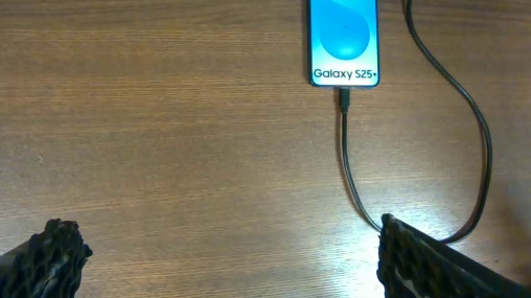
Along the approach direction, how far is the phone @ (343, 46) past the fingertips? Answer in inches.
10.6
Need the left-right offset of the phone @ (343, 46) wrt the fingertips. Answer in inches. Positive means left.
-4.4
